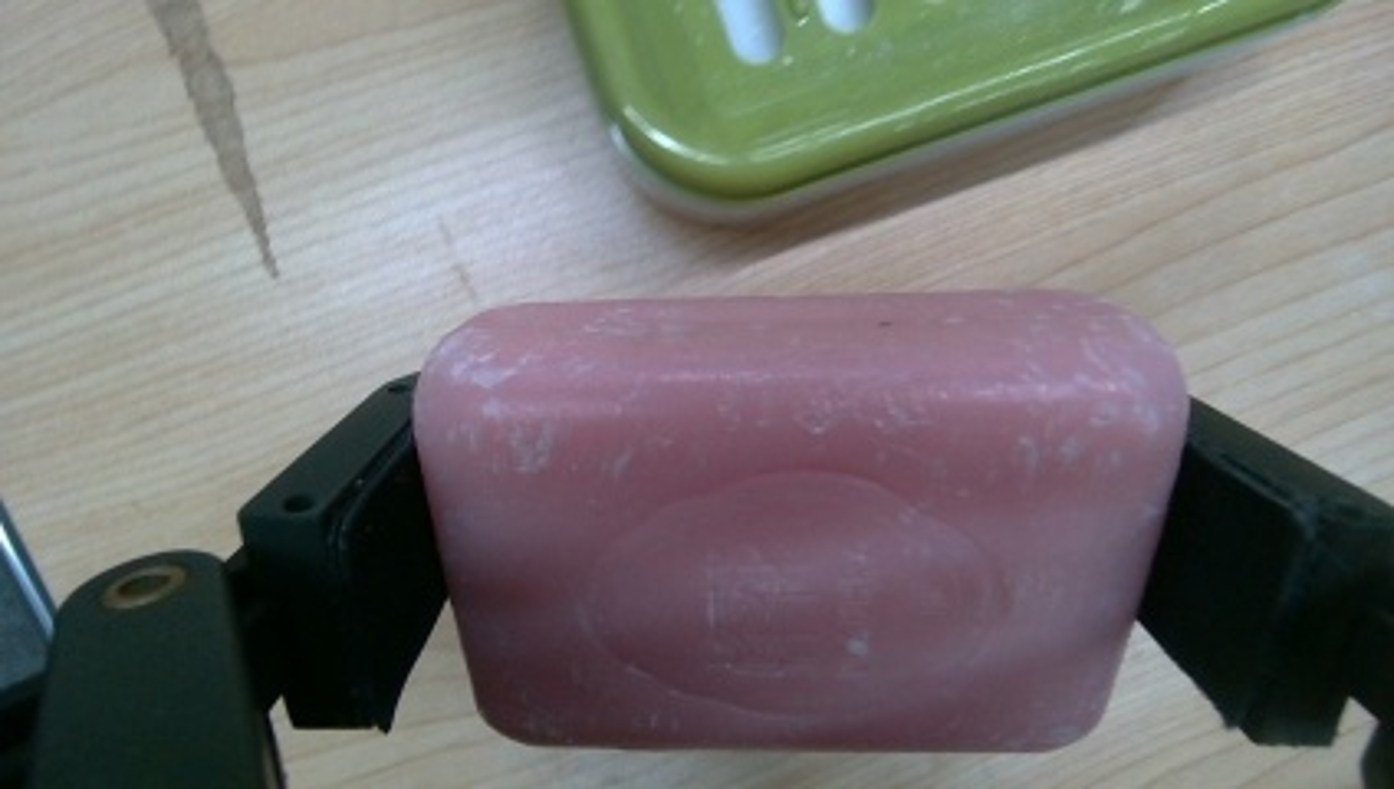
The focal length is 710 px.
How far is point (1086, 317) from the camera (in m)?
0.07
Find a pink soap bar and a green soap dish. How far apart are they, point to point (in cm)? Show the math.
Pink soap bar: pixel (797, 504), depth ≈ 7.1 cm
Green soap dish: pixel (777, 96), depth ≈ 13.0 cm
Difference in the image plane ≈ 6.5 cm
Depth difference = 13.0 - 7.1 = 5.9 cm
Straight-line distance = √(difference in the image plane² + depth difference²) = √(6.5² + 5.9²) = 8.8 cm
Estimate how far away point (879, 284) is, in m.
0.14
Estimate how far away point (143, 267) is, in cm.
14.1
